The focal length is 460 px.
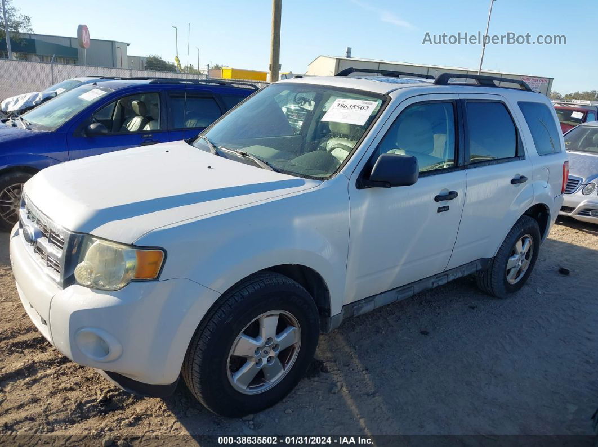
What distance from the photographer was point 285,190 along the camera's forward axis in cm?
265

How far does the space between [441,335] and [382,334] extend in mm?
516

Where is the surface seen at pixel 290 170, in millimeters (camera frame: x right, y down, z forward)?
(-52, -343, 2971)

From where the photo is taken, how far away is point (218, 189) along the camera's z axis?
2.58 meters

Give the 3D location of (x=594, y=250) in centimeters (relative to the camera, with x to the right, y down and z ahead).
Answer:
(409, 37, 642)

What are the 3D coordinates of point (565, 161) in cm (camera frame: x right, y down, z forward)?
(271, -63, 472)

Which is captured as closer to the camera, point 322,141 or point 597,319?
point 322,141

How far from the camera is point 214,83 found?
6.85m

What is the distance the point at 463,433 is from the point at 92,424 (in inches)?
83.5

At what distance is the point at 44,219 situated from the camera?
247 centimetres

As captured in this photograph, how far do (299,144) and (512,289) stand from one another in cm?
287

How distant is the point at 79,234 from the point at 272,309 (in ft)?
3.42

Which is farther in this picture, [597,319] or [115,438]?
[597,319]

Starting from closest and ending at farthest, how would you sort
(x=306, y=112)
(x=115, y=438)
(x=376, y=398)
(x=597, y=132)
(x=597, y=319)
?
(x=115, y=438)
(x=376, y=398)
(x=306, y=112)
(x=597, y=319)
(x=597, y=132)

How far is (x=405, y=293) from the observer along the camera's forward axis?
3480 millimetres

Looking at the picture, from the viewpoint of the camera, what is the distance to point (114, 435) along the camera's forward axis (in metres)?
2.46

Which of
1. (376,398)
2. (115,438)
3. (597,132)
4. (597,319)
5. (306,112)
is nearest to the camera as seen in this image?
(115,438)

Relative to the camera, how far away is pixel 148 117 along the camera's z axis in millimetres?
6039

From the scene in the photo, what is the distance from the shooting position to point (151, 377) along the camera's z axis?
221 cm

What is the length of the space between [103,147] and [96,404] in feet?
12.2

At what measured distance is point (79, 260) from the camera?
2.21m

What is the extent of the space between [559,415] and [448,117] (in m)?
2.20
